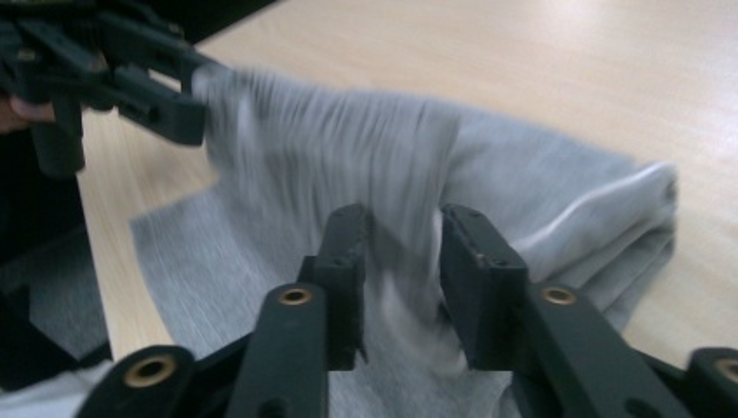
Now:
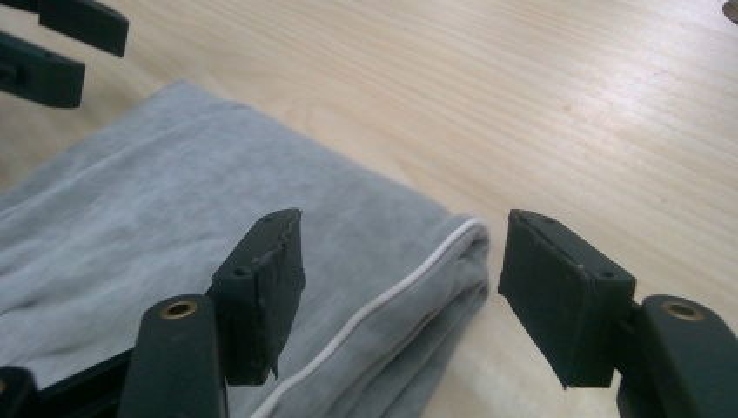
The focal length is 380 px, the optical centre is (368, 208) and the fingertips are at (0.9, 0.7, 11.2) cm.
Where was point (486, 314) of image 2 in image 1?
[669, 273]
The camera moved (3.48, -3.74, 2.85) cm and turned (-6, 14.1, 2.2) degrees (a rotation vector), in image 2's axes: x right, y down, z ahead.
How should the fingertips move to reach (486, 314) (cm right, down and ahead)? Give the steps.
In image 1: (669, 273)
Lens distortion: small
Without the rotation = (669, 273) rotated by (6, -14.1, -2.2) degrees = (539, 218)
Shift in y = 218 - 314 = -96 px
Pixels from centre = 218 - 208 = 10 px
Depth = (focal length * move down - pixels from centre * move ahead) / shift = (380 * (-3.74) - 10 * 2.85) / (-96) = (-1421.2 - 28.5) / (-96) = -1449.7 / (-96) = 15.1 cm
Right of the camera = (x - centre x) * depth / focal length = (486 - 368) * 15.1 / 380 = 4.7 cm
Down from the camera = (y - centre y) * depth / focal length = (314 - 208) * 15.1 / 380 = 4.2 cm
Offset = (right, down, depth) - fingertips = (4.7, 4.2, 15.1) - (0.9, 0.7, 11.2) = (3.8, 3.5, 3.9) cm
If I closed now, would that point be between the fingertips? no
